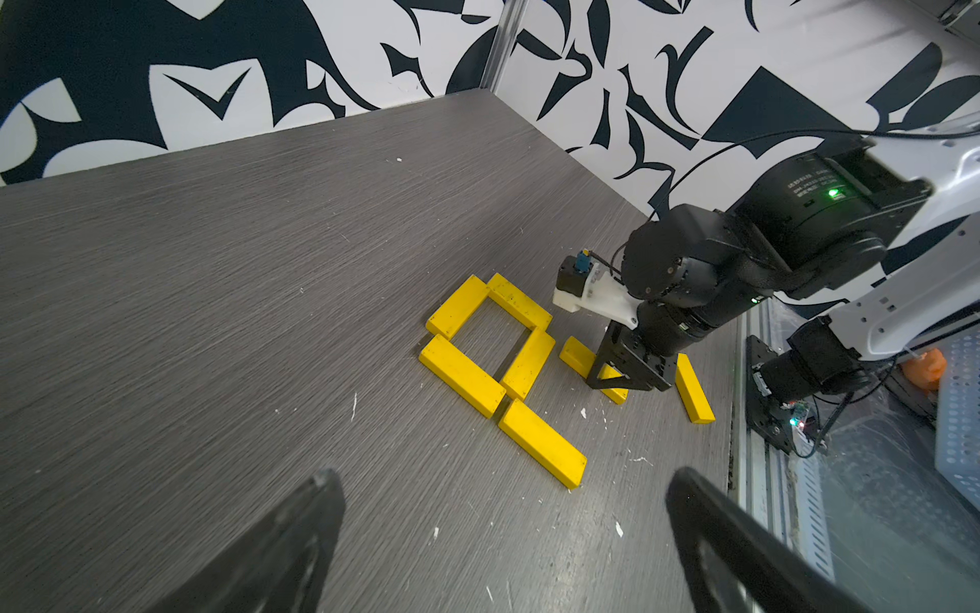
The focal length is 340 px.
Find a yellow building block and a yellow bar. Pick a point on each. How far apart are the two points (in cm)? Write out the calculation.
Yellow building block: at (522, 424), depth ~ 33.0 cm
Yellow bar: at (522, 373), depth ~ 36.6 cm
Difference across the image ~ 3.9 cm
Depth difference = 36.6 - 33.0 = 3.6 cm
Total distance = sqrt(difference across the image**2 + depth difference**2) = sqrt(3.9**2 + 3.6**2) = 5.3 cm
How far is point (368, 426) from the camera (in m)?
0.289
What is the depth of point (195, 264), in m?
0.312
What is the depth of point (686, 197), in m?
0.759
